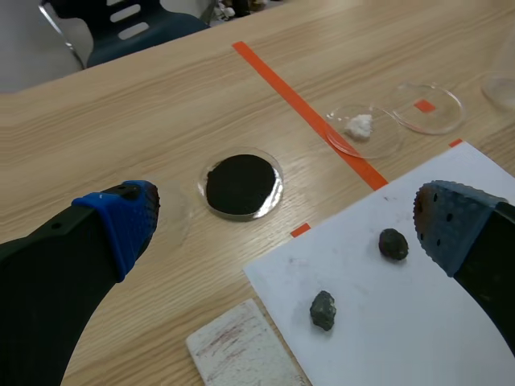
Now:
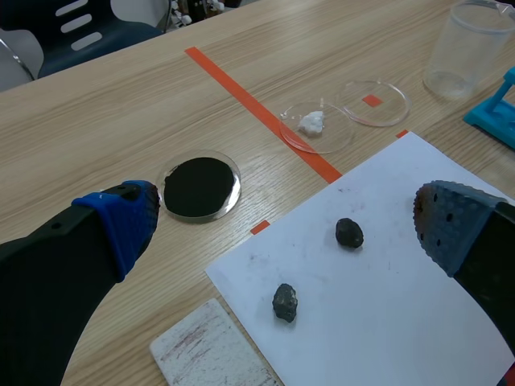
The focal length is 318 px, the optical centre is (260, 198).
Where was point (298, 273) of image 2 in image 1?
[338, 280]
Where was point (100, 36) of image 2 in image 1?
[146, 26]
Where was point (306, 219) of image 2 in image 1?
[349, 226]
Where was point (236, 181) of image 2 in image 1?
[278, 181]
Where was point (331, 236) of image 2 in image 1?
[373, 246]
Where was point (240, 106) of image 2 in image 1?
[285, 104]
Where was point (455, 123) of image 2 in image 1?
[513, 135]
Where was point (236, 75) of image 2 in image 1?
[283, 72]
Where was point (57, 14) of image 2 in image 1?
[108, 3]
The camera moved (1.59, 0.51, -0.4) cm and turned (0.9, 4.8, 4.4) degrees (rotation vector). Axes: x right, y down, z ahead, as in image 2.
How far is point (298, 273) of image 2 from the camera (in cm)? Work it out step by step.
Match in image 1: (338, 280)
Lens distortion: small
Corrected for the turn = (338, 280) rotated by (-0.9, -4.8, -4.4) degrees = (317, 279)
Shift in x = 317 - 298 = 19 px
Pixels from centre = 317 - 260 = 57 px
Depth = (focal length * move right - pixels from centre * move ahead) / shift = (318 * 1.59 - 57 * (-0.4)) / 19 = (505.62 - (-22.8)) / 19 = 528.42 / 19 = 27.8 cm
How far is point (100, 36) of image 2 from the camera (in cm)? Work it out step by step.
Match in image 1: (146, 26)
Lens distortion: small
Corrected for the turn = (146, 26) rotated by (-0.9, -4.8, -4.4) degrees = (103, 37)
Shift in x = 103 - 100 = 3 px, too small to triangulate
Depth ≈ 106.2 cm
